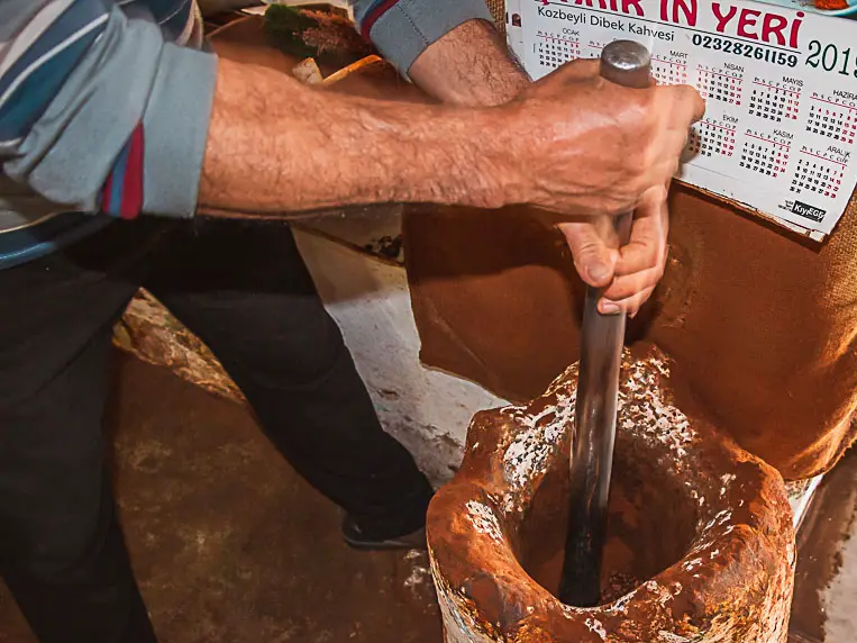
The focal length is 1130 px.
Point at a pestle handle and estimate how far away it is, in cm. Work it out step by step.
Location: (599, 391)
Opposite edges: (581, 603), (630, 41)
Span in pixels = sqrt((630 - 581)^2 + (603 - 41)^2) = 564 px
Physical span: about 52.0 cm
Depth = focal length * physical span / span in pixels = 1130 * 52.0 / 564 = 104.2 cm
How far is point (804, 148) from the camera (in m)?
0.97
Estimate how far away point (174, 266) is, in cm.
123.2
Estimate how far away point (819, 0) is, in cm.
88.6
